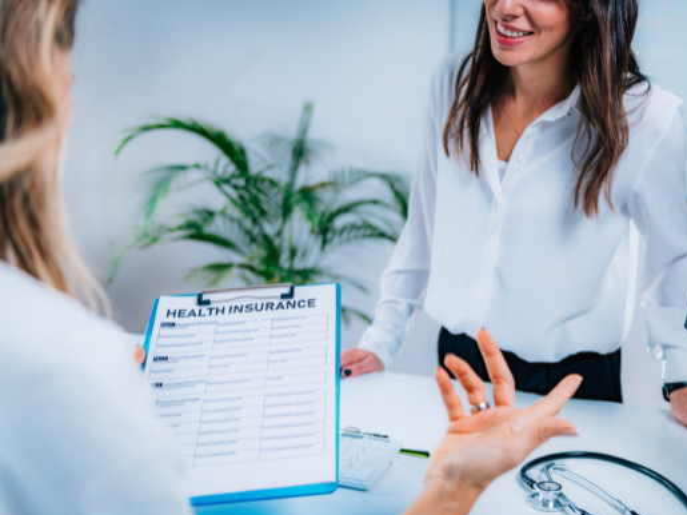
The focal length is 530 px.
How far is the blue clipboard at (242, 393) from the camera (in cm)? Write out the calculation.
Opposite edges: (240, 288), (240, 501)
True size ≈ 26.9 cm
Size in the image = 501 - 288 = 213 px
Distance from the camera = focal length * true size / size in the image = 530 * 26.9 / 213 = 66.9 cm
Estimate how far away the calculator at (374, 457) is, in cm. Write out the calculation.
Opposite edges: (339, 446), (401, 446)
True size ≈ 9.7 cm
Size in the image = 401 - 339 = 62 px
Distance from the camera = focal length * true size / size in the image = 530 * 9.7 / 62 = 82.9 cm
